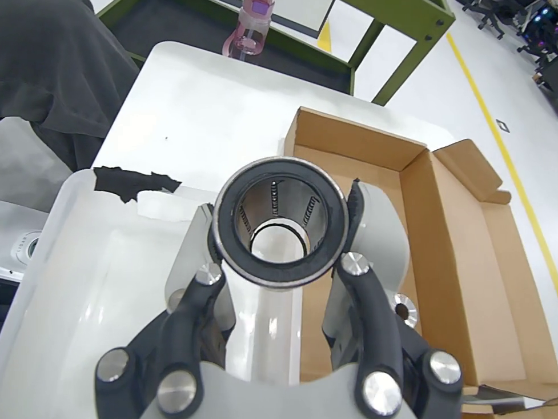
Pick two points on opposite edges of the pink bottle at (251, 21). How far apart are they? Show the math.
Real span ≈ 7.3 cm
Edges: (239, 16), (268, 29)
Span in the image = √((268 - 239)² + (29 - 16)²) = 32 px
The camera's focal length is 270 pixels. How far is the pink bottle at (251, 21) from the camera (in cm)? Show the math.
Depth = focal length · real span / span in the image = 270 · 7.3 / 32 = 61.6 cm
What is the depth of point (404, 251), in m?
0.101
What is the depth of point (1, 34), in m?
0.326
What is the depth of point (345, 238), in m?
0.104
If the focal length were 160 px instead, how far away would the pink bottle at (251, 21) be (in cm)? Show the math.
Depth = focal length · real span / span in the image = 160 · 7.3 / 32 = 36.5 cm
